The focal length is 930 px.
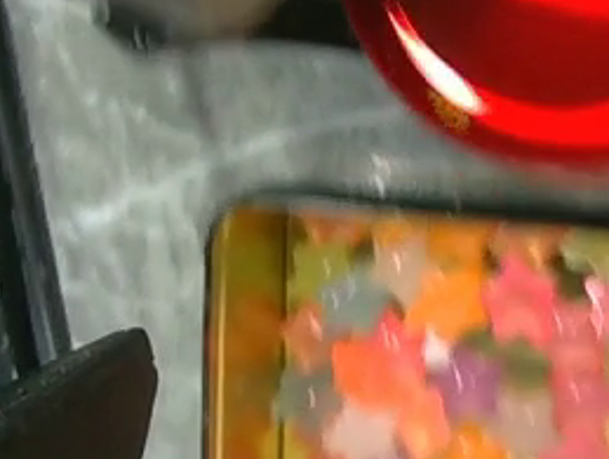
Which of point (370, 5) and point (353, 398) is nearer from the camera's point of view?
point (370, 5)

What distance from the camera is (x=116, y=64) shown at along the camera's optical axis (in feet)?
0.941

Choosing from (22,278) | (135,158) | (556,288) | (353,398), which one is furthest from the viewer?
(22,278)

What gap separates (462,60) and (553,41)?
1.2 cm

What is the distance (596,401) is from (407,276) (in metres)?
0.061

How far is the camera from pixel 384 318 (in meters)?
0.257

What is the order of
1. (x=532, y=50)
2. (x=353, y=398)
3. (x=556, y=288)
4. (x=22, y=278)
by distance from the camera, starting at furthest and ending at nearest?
(x=22, y=278) → (x=353, y=398) → (x=556, y=288) → (x=532, y=50)

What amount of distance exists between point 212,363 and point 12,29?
133 mm

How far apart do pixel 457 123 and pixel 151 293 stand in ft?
0.623

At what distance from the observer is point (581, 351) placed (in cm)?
23.8

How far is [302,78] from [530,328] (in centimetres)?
9.5

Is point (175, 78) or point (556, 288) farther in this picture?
point (175, 78)

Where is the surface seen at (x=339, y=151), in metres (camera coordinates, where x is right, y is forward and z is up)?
(0.011, 0.264, 0.022)

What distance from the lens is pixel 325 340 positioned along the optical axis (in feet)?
0.868

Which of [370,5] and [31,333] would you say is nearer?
[370,5]

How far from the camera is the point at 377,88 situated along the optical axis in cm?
25.7

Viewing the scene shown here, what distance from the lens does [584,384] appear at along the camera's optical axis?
239 mm

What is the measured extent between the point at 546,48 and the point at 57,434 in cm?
7.7

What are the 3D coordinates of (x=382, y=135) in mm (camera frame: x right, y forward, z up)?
(22, 259, 26)

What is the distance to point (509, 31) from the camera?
0.371ft

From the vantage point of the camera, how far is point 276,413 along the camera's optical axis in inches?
10.71

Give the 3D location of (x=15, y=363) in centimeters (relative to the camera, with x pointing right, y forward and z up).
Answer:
(-9.3, 31.7, -4.4)

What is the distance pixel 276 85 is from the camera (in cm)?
26.9
